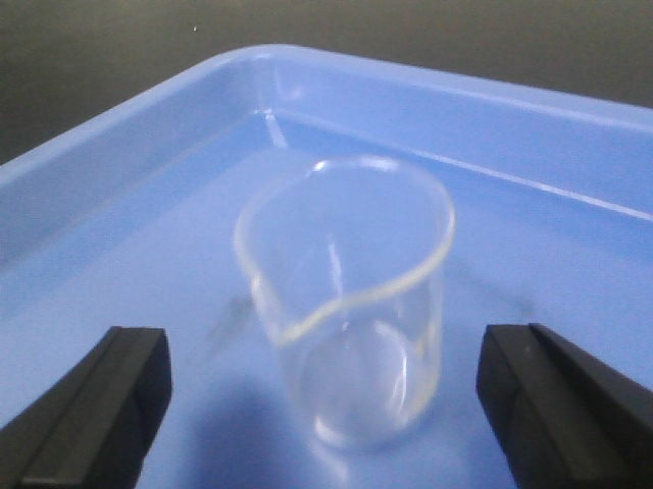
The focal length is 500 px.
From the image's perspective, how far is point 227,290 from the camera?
7.45 inches

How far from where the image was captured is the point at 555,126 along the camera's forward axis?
0.192m

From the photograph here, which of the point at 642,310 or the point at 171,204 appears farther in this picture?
the point at 171,204

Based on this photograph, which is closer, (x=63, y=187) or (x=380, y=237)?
(x=380, y=237)

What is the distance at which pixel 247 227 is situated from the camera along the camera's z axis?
193mm

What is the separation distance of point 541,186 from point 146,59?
1.015 feet

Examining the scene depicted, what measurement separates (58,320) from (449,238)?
147 mm

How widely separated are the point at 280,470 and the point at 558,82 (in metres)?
0.260

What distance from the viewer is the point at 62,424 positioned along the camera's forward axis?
0.249 feet

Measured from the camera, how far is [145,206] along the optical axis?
0.235 m

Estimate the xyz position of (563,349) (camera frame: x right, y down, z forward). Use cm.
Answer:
(4.3, 2.2, 9.1)

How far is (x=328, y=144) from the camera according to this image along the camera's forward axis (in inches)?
10.00

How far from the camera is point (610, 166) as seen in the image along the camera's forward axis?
7.26 inches

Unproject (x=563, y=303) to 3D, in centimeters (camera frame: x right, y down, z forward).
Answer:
(8.0, 2.5, 17.2)

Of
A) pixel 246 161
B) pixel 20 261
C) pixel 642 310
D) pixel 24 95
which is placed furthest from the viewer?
pixel 24 95

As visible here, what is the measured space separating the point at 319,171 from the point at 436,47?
8.85 inches

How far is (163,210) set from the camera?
23.1 centimetres

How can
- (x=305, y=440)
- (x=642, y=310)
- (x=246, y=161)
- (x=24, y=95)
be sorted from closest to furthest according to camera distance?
1. (x=305, y=440)
2. (x=642, y=310)
3. (x=246, y=161)
4. (x=24, y=95)

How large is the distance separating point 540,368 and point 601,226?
11.9 centimetres

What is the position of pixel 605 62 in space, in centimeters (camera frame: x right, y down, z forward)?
(16.7, -10.0, 30.5)

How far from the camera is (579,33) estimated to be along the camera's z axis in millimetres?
343

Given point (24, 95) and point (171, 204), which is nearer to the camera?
point (171, 204)

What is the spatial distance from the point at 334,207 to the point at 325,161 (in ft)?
0.269
